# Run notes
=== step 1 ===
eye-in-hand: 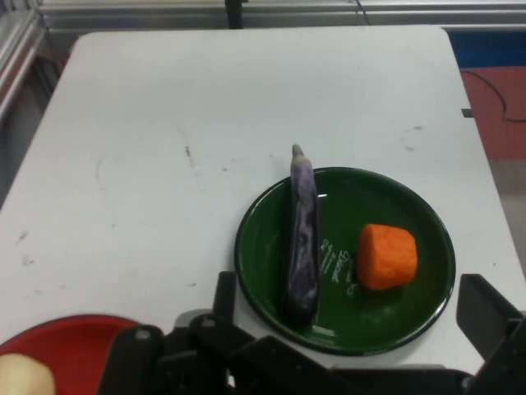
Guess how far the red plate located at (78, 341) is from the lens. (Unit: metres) 0.469
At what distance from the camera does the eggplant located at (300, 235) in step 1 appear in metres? 0.510
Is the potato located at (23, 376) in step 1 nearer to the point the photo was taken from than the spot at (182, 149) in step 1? Yes.
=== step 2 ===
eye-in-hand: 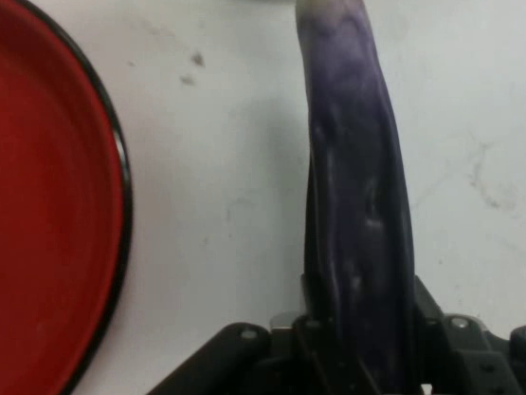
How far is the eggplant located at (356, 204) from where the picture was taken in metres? 0.156
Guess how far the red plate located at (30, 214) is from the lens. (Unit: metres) 0.266
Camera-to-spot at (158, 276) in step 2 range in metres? 0.256
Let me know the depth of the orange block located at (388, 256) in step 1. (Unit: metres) 0.474
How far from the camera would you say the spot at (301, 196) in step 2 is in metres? 0.256
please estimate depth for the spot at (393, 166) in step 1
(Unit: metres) 0.619
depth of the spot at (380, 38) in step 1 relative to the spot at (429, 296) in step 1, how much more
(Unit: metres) 0.309
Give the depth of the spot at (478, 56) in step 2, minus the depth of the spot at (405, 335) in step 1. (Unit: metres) -0.189
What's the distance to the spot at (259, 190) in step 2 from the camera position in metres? 0.259
